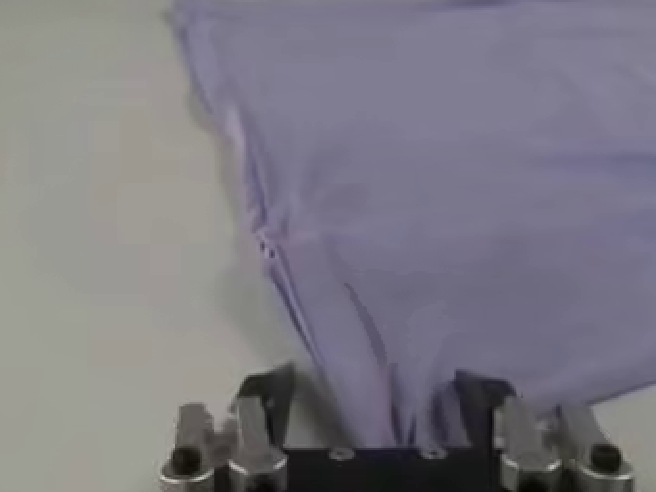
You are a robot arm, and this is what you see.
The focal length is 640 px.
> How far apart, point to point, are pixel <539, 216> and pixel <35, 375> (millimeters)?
Approximately 240 mm
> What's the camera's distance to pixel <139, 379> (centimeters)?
Approximately 23.6 cm
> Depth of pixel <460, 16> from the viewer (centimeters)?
Approximately 50.8 cm
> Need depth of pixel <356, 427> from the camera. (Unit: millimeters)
Approximately 247 mm
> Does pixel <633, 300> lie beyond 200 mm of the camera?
Yes
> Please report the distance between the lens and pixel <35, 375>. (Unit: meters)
Approximately 0.234 m
